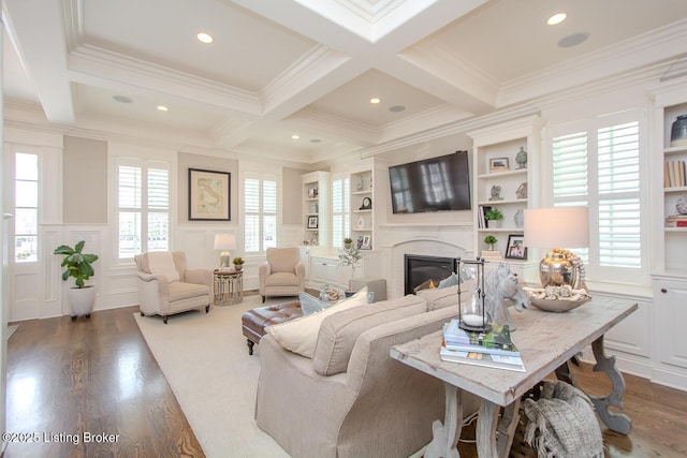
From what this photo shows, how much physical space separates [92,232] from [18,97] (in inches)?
76.5

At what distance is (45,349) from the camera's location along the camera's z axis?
337 centimetres

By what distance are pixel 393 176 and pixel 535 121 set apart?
2183 millimetres

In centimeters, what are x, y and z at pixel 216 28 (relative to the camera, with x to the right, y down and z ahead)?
(-107, -169, 270)

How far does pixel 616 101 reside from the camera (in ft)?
10.4

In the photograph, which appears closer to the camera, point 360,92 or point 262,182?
point 360,92

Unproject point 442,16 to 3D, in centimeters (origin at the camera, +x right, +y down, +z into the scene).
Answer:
(68, -145, 220)

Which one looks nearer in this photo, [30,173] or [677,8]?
[677,8]

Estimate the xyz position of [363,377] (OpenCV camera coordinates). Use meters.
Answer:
(0.09, 0.64, 1.40)

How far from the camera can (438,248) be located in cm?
472

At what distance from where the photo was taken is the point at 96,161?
4961 mm

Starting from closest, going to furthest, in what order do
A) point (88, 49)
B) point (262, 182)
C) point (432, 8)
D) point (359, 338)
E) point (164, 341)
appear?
1. point (359, 338)
2. point (432, 8)
3. point (88, 49)
4. point (164, 341)
5. point (262, 182)

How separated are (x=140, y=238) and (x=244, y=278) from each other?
1.93m

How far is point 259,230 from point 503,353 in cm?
586

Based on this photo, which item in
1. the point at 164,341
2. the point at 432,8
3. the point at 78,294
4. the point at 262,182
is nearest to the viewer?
the point at 432,8

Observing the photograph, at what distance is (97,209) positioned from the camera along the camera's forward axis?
4.96m

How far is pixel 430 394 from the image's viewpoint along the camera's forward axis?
1807 millimetres

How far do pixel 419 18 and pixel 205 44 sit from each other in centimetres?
192

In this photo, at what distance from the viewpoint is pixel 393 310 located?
1756mm

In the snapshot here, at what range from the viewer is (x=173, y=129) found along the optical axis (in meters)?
5.46

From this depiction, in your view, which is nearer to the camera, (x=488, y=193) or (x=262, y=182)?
(x=488, y=193)

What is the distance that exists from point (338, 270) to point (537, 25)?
4450 mm

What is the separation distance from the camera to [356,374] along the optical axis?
141 centimetres
